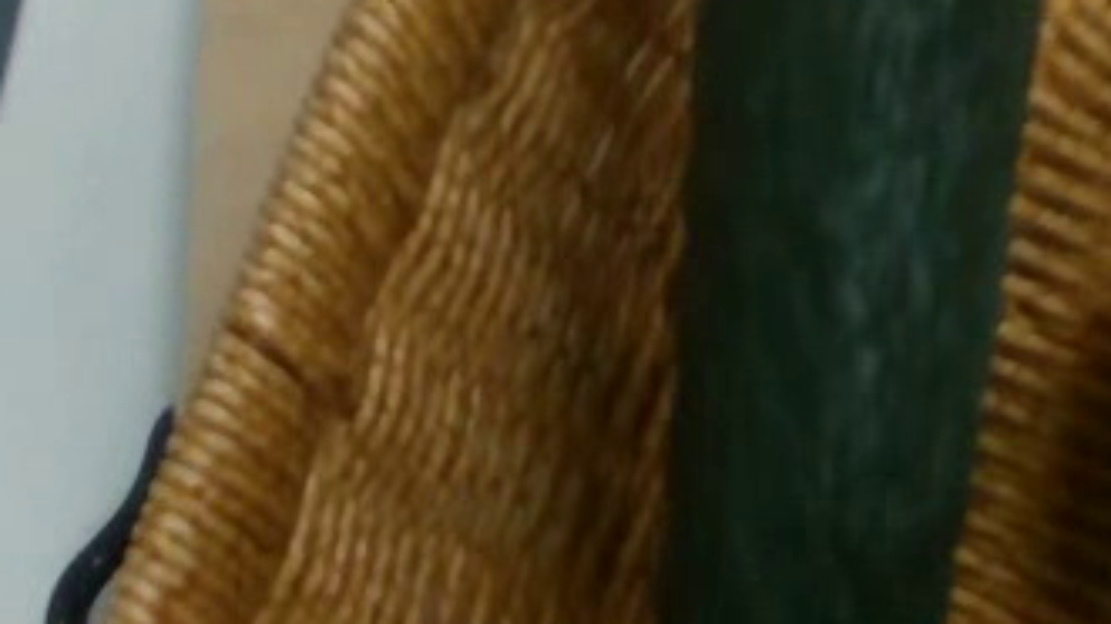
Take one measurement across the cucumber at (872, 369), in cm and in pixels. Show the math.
Real size: about 3.3 cm
Edges: (682, 345), (982, 384)
Size in the image = sqrt((982 - 682)^2 + (384 - 345)^2) = 303 px
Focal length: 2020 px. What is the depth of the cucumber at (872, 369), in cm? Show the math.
Distance from the camera = focal length * real size / size in the image = 2020 * 3.3 / 303 = 22.0 cm
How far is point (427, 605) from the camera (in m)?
0.264
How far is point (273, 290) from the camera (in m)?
0.233
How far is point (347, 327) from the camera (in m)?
0.245
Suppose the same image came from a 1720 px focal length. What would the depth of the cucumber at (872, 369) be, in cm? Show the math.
Distance from the camera = focal length * real size / size in the image = 1720 * 3.3 / 303 = 18.7 cm
